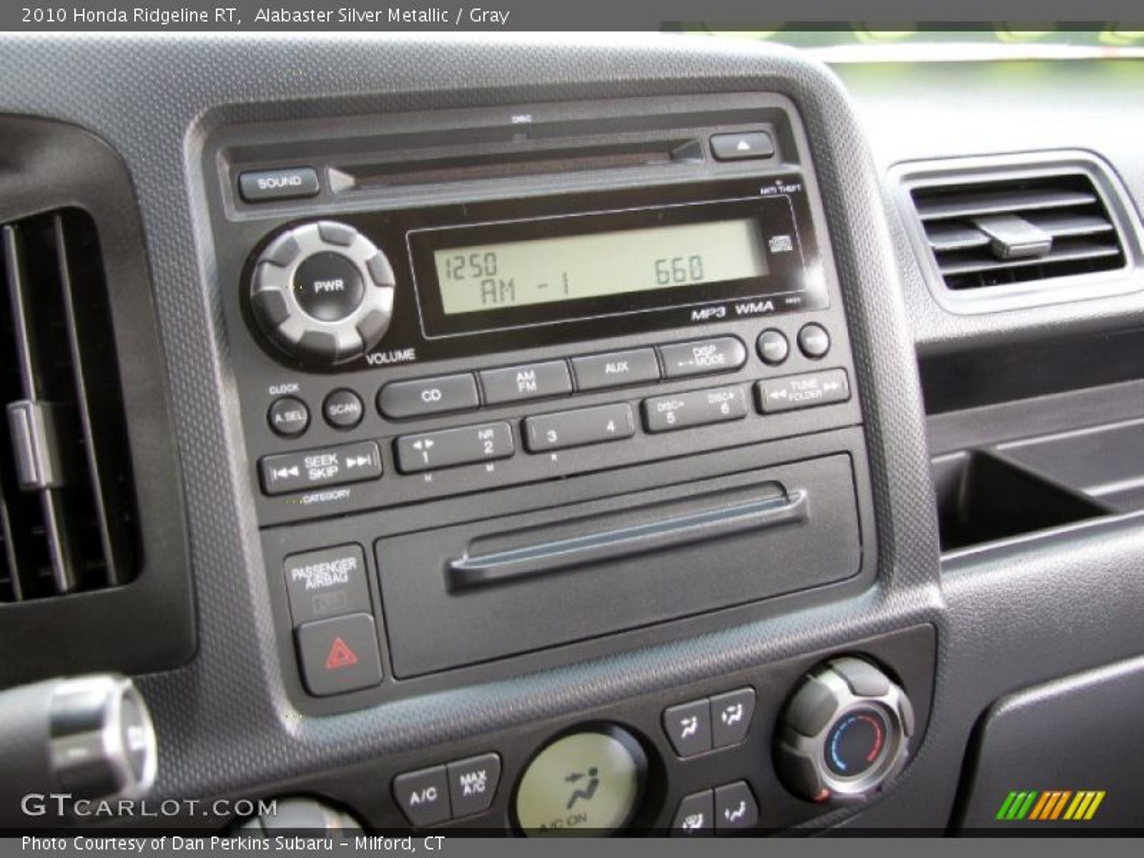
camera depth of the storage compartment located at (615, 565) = 51.2 centimetres
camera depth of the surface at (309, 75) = 48.6 centimetres
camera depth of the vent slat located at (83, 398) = 46.3 centimetres
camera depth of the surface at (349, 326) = 48.0 centimetres
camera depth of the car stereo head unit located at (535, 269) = 50.9 centimetres
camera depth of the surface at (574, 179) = 52.1 centimetres
